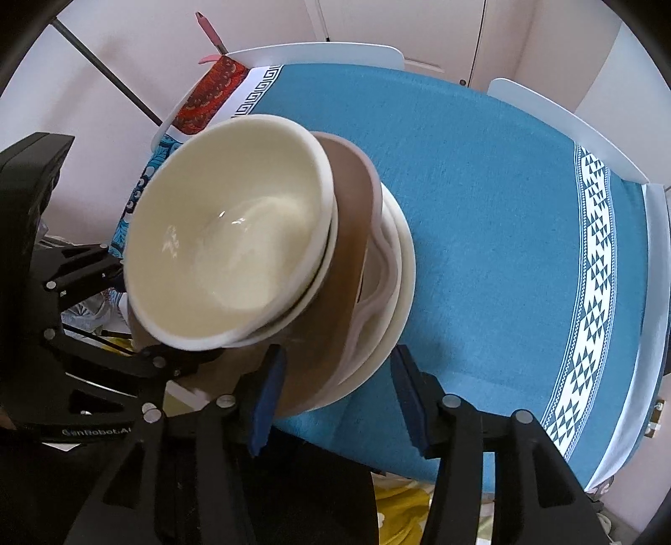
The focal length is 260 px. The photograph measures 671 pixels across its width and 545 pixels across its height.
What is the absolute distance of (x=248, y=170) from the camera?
121 millimetres

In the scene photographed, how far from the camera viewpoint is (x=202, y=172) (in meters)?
0.12

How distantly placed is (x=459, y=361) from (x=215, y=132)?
0.22 m

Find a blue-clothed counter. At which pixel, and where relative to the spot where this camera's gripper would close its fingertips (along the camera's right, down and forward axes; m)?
(482, 210), offset (0.131, -0.101, 0.067)

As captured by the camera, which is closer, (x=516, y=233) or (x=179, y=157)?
(x=179, y=157)

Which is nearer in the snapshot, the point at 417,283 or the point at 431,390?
the point at 431,390

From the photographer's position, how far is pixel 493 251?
18.8 cm

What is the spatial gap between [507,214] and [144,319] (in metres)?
0.27

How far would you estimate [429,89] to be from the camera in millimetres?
225

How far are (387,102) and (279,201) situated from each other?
0.21 metres

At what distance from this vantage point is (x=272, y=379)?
3.43 inches

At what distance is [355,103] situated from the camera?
23.9 centimetres

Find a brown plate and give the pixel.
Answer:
(336, 302)

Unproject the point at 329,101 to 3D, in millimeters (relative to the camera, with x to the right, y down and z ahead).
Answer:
(-5, -210, 246)

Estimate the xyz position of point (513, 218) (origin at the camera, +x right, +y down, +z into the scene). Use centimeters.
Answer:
(16.3, -5.9, 18.9)

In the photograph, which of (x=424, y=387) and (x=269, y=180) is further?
(x=269, y=180)

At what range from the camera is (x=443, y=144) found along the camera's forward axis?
0.696ft

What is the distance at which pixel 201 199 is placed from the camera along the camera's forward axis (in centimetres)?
12.4

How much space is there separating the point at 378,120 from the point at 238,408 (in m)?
0.27
